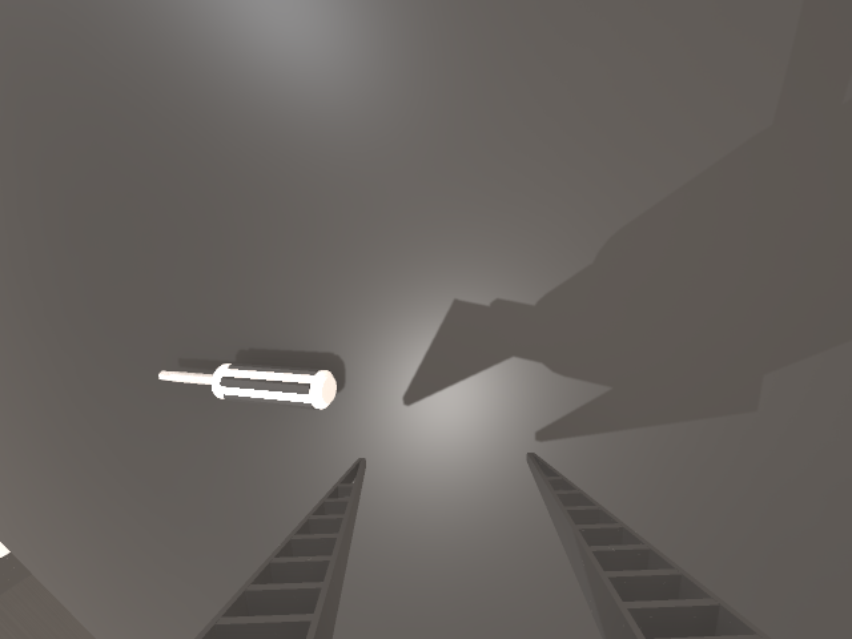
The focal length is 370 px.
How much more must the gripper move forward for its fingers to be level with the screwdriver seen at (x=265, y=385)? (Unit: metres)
0.032
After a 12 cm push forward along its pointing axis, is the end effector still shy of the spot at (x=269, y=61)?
no
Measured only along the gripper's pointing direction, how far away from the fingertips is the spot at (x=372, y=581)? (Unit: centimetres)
3.9
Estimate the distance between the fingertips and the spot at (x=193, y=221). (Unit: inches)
7.4
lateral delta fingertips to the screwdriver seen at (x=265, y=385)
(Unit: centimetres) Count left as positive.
9.1
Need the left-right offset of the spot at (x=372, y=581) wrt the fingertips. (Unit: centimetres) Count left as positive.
4.1
